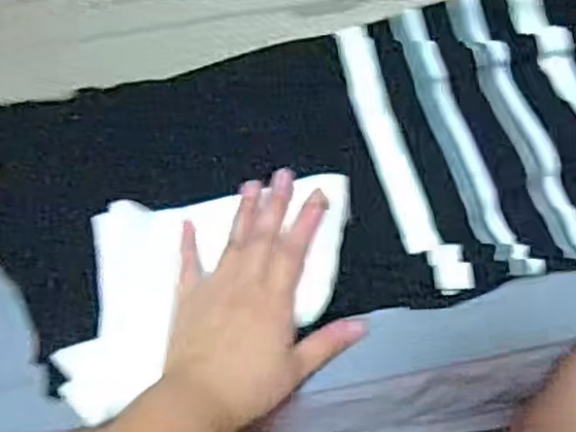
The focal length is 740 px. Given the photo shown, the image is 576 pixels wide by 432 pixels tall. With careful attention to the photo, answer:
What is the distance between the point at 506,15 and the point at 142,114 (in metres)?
0.292

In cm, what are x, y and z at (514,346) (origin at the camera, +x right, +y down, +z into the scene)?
(17.3, 10.0, 54.8)

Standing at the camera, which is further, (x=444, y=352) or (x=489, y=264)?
(x=444, y=352)

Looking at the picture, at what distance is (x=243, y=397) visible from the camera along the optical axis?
0.464 metres

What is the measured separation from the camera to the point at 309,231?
20.14 inches

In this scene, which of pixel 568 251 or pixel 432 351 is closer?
pixel 568 251

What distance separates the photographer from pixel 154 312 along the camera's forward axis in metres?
0.523

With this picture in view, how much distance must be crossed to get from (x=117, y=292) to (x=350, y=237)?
0.536 ft

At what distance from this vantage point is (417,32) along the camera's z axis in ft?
1.895

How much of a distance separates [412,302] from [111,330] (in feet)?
0.662

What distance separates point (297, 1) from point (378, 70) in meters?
0.105

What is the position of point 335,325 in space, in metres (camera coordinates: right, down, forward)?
(0.034, 0.074, 0.508)

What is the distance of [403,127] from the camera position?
1.824 feet

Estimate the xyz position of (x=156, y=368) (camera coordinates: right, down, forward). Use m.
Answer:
(-0.083, 0.099, 0.508)

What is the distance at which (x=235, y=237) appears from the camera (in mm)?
528

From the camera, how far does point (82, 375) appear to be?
52.0 cm

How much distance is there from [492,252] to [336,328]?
4.70 inches

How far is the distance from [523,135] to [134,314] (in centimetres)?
30.1

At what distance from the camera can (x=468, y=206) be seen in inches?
20.22

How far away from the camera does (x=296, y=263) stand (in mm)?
507
